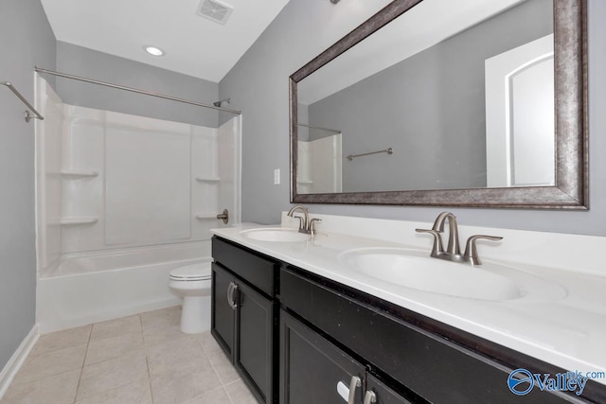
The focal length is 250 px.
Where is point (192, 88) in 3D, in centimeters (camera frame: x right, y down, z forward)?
(-128, -132, 290)

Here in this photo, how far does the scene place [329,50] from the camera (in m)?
1.45

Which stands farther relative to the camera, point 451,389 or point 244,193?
point 244,193

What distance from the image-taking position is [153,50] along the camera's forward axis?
2.38 metres

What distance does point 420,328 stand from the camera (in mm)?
500

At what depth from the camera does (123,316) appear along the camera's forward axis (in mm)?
2014

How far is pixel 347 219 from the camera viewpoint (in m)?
1.31

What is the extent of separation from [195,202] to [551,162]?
3.00 metres

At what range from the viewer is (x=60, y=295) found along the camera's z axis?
70.2 inches

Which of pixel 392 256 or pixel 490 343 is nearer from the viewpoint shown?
pixel 490 343

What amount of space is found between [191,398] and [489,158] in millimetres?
1632

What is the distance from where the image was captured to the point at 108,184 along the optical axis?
2490 mm

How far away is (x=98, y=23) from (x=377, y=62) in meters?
2.28

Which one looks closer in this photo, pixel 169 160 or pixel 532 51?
pixel 532 51

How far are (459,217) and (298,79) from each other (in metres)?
1.32

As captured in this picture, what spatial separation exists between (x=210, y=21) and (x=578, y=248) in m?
2.50

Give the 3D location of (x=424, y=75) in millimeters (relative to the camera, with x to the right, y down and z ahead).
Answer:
(503, -524, 1036)

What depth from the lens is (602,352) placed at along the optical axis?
32 cm

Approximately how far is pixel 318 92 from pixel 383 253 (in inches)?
43.2

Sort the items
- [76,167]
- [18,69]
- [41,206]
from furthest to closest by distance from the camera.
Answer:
1. [76,167]
2. [41,206]
3. [18,69]

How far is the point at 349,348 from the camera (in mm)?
652

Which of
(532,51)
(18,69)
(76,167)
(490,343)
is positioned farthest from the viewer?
(76,167)

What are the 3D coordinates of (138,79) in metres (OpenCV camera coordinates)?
(-1.71, -1.27, 2.61)
